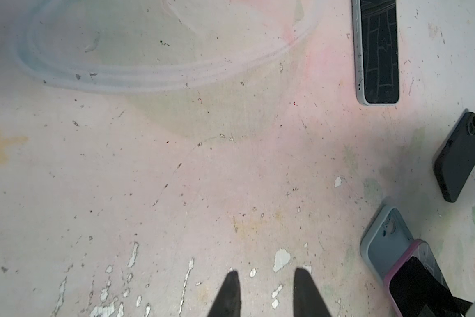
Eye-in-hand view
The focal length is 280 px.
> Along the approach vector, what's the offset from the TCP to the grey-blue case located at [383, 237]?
18.7 cm
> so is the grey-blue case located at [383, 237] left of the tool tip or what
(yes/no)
no
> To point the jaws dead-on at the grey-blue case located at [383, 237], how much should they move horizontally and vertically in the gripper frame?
15.2 cm to the right / 18.9 cm down
